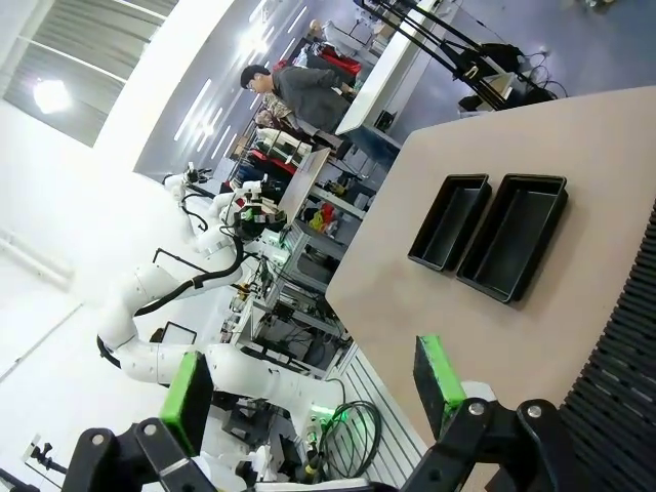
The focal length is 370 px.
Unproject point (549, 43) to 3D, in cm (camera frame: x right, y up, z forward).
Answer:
(145.5, 139.6, 187.6)

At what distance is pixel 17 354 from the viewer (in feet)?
7.915

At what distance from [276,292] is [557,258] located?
7.552ft

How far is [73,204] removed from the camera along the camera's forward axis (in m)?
3.520

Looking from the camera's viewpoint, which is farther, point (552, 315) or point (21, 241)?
point (21, 241)

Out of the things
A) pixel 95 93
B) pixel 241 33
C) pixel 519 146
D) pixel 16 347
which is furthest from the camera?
pixel 241 33

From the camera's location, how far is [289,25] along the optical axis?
6815 millimetres

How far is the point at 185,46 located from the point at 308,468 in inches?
163.50

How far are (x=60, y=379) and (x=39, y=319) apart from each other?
816 mm

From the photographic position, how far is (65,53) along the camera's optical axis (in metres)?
3.010

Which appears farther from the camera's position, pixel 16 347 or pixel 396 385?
pixel 16 347

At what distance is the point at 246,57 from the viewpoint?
5568 mm

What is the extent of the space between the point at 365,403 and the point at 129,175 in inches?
149.76

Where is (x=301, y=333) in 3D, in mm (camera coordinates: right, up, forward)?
(-256, -719, 3313)

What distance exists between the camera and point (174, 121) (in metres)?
4.176

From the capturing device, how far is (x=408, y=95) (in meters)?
4.181

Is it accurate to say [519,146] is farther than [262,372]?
No

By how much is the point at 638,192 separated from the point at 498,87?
2.028 m

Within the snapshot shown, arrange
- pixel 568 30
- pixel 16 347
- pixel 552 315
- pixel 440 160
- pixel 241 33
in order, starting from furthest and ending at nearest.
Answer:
1. pixel 241 33
2. pixel 16 347
3. pixel 568 30
4. pixel 440 160
5. pixel 552 315

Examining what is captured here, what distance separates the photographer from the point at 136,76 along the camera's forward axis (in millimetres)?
3389

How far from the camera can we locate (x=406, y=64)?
6.021ft

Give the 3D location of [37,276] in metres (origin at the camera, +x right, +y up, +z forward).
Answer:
(-3.506, -0.262, 3.475)

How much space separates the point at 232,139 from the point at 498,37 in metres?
5.808
